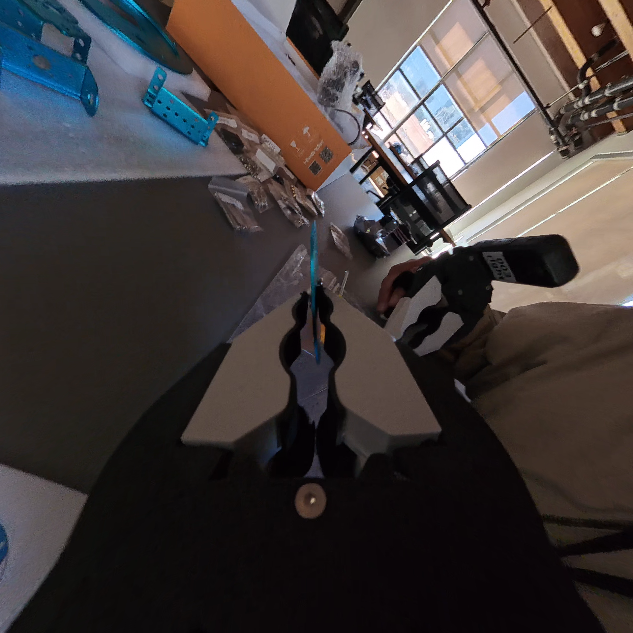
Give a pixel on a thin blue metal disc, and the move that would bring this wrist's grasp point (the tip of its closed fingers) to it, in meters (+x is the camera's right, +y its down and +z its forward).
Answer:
(313,260), offset (-0.001, -0.010, -0.035)

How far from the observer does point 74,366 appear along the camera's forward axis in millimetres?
115

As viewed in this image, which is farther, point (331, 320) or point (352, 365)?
point (331, 320)

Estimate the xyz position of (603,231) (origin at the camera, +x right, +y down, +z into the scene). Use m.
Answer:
(2.952, -0.872, 2.729)

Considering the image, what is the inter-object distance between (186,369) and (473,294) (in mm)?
291

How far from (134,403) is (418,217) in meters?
2.479

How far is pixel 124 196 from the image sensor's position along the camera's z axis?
178 mm

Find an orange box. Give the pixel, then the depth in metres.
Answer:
[260,85], 0.364 metres

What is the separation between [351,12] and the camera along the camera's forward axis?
15.513 ft

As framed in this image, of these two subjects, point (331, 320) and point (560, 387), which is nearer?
point (331, 320)

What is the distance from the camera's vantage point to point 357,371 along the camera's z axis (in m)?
0.083

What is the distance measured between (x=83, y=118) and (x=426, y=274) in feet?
0.995

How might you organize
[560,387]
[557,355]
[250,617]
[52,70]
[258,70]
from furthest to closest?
[258,70]
[557,355]
[560,387]
[52,70]
[250,617]

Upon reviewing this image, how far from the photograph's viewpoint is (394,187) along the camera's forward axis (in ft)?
7.524

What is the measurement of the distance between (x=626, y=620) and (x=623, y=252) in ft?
11.323

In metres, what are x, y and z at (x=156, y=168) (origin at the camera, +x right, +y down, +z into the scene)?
(-0.124, -0.115, 0.206)

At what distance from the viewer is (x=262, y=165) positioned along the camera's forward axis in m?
0.332

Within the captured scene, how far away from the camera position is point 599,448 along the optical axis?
0.254 meters

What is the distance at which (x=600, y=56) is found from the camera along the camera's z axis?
3.511 meters
